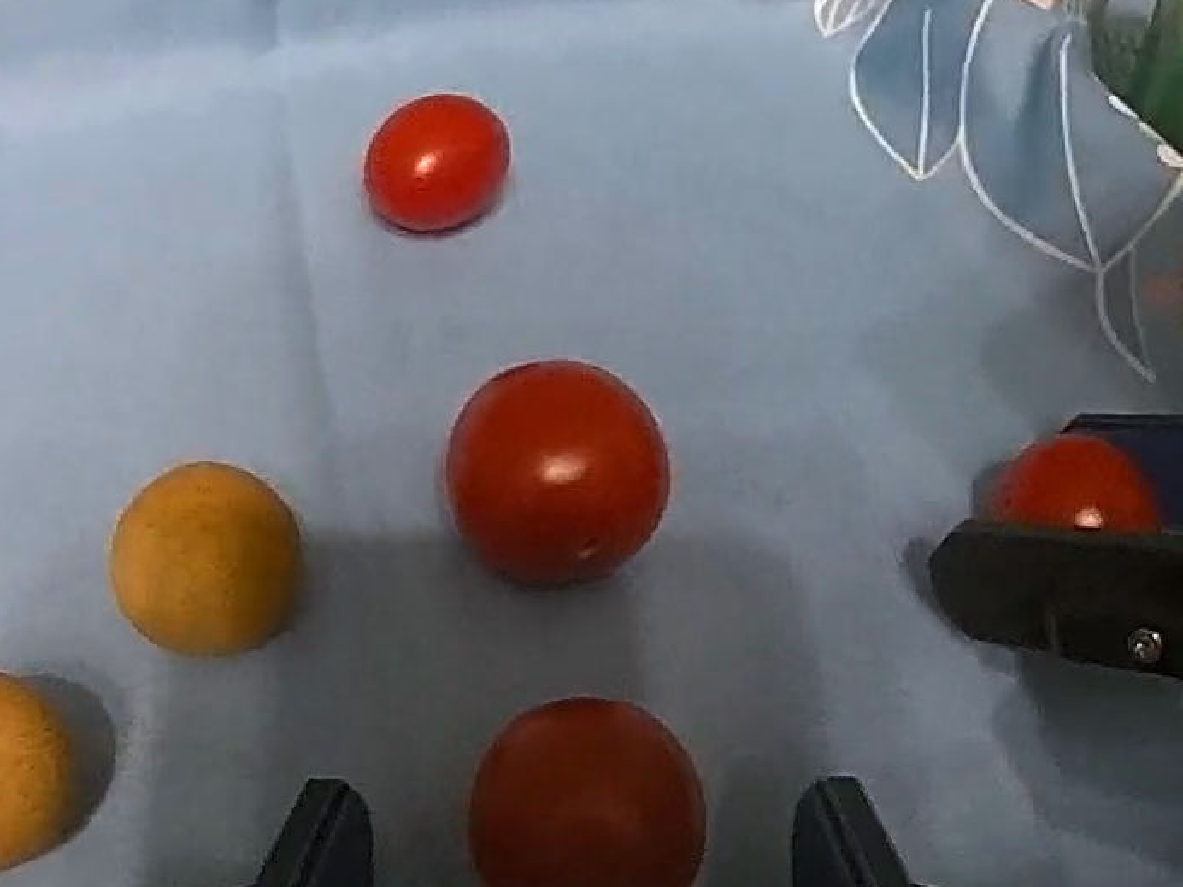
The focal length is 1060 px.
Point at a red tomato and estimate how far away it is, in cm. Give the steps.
Pixel: (553, 465)
Opposite edges: (445, 473), (669, 473)
Size in the image = 669 - 445 = 224 px
Physical size ≈ 3.0 cm
Depth = focal length × physical size / size in the image = 1060 × 3.0 / 224 = 14.2 cm
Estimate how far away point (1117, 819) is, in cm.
13.6
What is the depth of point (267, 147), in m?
0.203
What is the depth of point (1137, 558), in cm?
12.1
